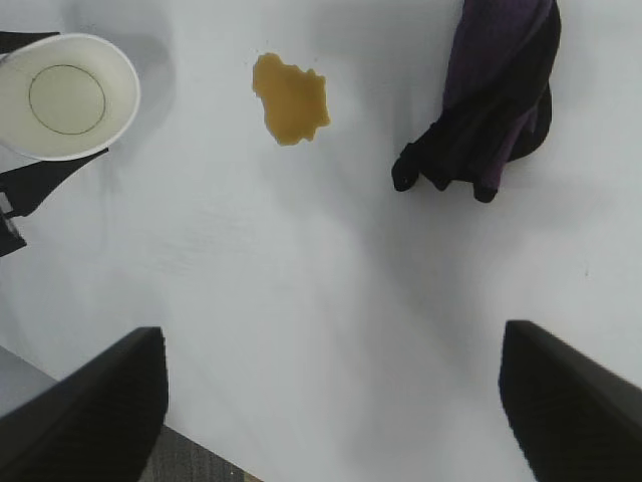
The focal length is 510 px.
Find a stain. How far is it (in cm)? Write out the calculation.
Location: (291, 92)
Opposite edges: (287, 65), (295, 143)
Size in pixels = sqrt((295 - 287)^2 + (143 - 65)^2) = 78 px
Real size ≈ 5.2 cm
Distance from the camera = focal length * real size / size in pixels = 510 * 5.2 / 78 = 34.0 cm
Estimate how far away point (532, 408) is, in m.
0.106
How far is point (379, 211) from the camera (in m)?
0.322
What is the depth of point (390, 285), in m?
0.323
